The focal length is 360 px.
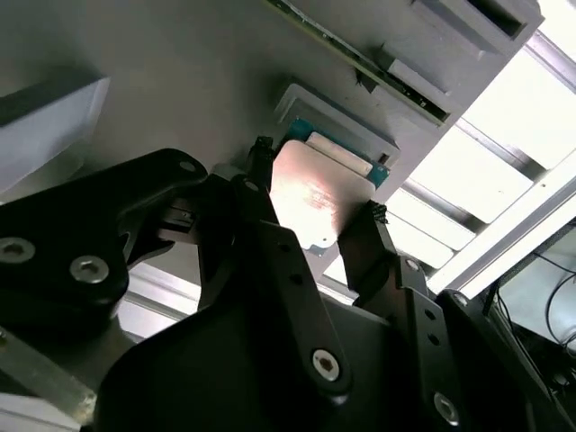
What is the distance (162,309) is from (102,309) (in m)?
0.196

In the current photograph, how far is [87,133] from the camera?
16.5 centimetres

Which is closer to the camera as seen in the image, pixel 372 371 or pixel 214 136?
pixel 372 371

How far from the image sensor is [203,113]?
161 millimetres

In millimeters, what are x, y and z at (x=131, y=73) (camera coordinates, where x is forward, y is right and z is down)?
(152, -66, -61)

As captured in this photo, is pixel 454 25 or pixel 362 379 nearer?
pixel 362 379

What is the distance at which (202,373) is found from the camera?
59mm

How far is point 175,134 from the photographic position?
0.167m

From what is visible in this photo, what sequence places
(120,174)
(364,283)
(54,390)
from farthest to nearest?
(364,283)
(120,174)
(54,390)

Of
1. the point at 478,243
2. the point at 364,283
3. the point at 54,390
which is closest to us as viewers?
the point at 54,390

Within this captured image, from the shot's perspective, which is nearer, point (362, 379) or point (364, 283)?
point (362, 379)

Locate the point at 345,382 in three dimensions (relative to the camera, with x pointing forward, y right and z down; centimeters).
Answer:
(6.1, 1.0, 2.9)

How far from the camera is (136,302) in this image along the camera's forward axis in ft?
0.787

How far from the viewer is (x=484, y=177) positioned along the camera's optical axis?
185 millimetres

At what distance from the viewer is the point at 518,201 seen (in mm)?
193

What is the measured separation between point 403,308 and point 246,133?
0.107 m

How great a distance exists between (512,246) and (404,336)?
0.164m

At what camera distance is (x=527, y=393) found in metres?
0.081

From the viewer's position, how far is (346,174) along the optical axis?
0.477 feet

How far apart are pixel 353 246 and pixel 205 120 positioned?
3.41 inches

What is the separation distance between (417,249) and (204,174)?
0.148m

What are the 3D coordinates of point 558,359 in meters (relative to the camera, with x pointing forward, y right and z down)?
(1.502, 1.157, 0.618)

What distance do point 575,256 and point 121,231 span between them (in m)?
1.397
